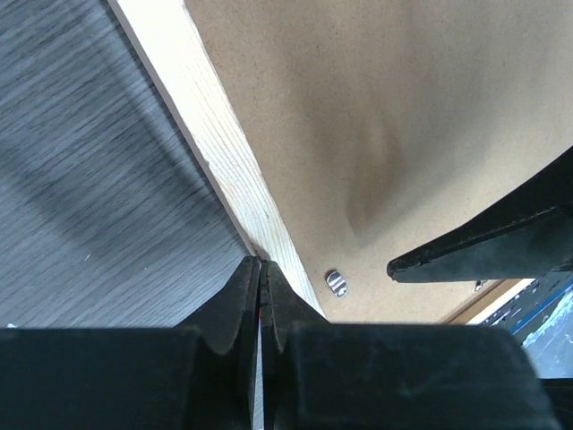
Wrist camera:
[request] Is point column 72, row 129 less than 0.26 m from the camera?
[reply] Yep
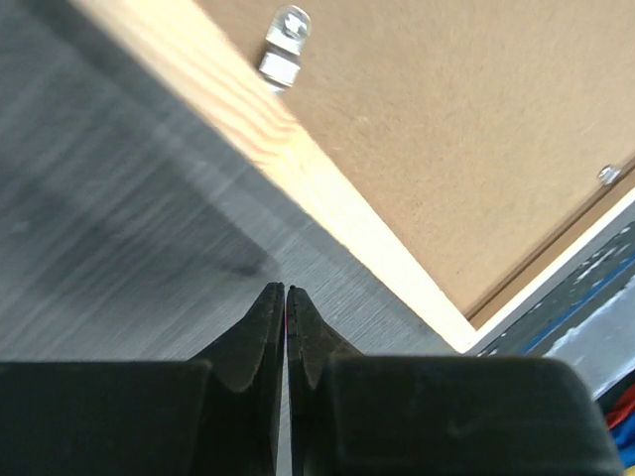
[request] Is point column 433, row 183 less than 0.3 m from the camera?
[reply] Yep
